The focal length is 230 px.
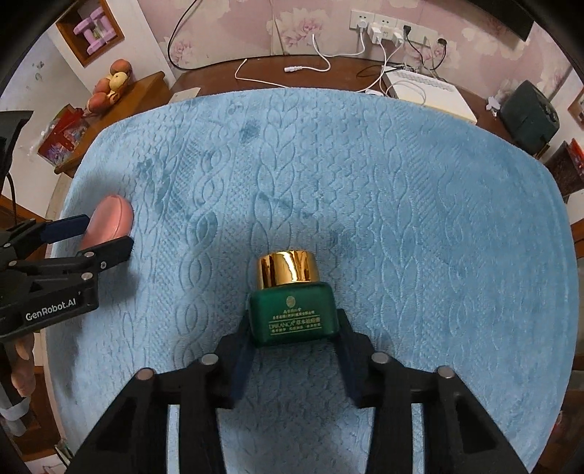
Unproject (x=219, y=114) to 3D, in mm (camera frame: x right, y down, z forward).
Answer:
(-66, -126, 161)

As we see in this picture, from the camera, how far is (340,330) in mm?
96

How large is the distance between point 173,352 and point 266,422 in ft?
0.24

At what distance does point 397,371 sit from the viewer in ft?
0.22

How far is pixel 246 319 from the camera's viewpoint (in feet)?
0.34

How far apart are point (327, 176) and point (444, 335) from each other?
0.13 meters

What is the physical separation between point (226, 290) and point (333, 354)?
0.235 feet

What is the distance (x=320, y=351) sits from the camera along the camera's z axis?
0.12 meters

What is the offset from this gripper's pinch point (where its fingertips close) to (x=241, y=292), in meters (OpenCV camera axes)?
(-0.032, -0.016, -0.003)

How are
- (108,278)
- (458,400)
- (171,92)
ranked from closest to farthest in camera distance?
(458,400), (108,278), (171,92)

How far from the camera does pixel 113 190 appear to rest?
0.15 m

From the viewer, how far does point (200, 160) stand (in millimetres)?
150

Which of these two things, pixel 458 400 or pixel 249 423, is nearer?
pixel 458 400

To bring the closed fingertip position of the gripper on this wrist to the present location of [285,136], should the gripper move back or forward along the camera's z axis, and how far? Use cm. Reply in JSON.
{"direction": "forward", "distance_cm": 2.1}

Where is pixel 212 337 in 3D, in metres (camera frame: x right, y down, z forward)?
(-0.049, 0.047, 0.121)

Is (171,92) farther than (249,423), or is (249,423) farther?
(171,92)

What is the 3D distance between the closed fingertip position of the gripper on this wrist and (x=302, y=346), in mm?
17

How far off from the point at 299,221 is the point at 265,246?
25 millimetres

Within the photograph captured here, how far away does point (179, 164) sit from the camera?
5.93 inches

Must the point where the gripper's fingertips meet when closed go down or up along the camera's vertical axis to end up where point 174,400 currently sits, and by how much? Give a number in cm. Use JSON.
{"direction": "down", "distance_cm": 1.7}

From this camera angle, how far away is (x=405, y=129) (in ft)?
0.48

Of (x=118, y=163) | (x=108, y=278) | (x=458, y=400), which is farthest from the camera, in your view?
(x=118, y=163)

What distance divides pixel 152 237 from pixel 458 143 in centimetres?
26.4

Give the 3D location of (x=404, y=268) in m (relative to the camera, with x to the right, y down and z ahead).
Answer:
(0.065, 0.006, 0.124)

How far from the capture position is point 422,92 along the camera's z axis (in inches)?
19.11

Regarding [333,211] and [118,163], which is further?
[118,163]

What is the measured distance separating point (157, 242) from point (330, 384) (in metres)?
0.14
